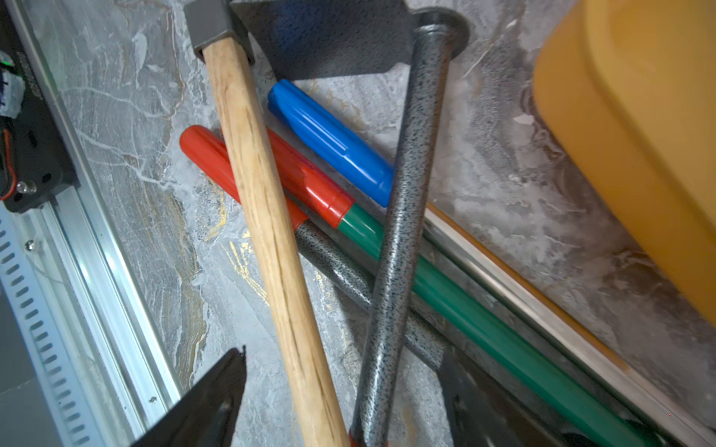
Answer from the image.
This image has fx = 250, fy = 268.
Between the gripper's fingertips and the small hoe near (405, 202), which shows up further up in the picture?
the small hoe near (405, 202)
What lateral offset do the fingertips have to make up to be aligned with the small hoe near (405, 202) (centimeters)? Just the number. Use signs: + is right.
+3.3
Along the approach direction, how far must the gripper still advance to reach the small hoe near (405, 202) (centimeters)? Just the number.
6.8
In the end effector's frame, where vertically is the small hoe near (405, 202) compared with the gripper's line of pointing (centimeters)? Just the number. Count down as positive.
-3.4
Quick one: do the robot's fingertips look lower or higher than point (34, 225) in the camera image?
lower
